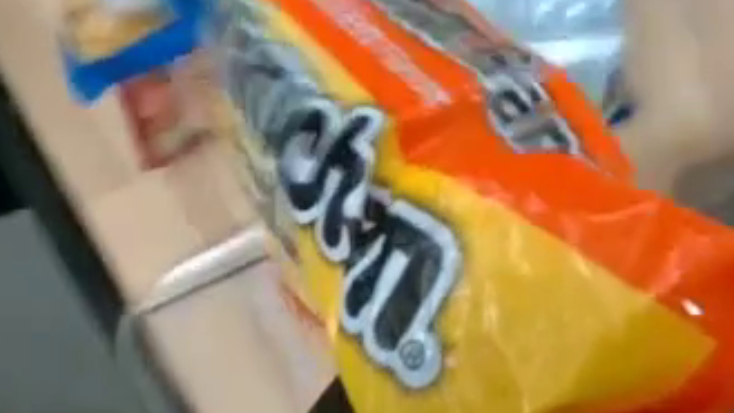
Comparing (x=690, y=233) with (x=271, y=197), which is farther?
(x=271, y=197)

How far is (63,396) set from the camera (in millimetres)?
1692

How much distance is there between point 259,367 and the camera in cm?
42.9

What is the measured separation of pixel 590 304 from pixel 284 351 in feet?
1.227

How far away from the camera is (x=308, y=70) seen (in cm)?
9.4

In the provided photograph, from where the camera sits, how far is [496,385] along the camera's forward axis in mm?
67

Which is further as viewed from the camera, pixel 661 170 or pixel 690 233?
pixel 661 170

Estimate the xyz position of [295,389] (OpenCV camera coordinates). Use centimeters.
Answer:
(-4.4, 11.1, 43.0)

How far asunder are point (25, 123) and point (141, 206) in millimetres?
88

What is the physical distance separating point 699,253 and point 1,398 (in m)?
2.012

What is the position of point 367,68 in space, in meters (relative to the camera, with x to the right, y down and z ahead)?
(0.000, -0.016, 0.089)

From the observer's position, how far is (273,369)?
0.428 m

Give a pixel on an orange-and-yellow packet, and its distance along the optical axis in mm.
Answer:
(496, 248), 69 mm

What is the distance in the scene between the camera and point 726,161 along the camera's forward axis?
1.085 feet

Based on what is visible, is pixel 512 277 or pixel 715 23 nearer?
pixel 512 277

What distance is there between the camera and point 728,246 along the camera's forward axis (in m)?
0.067

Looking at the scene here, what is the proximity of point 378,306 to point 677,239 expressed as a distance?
0.030m

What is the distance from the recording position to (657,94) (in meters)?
0.331
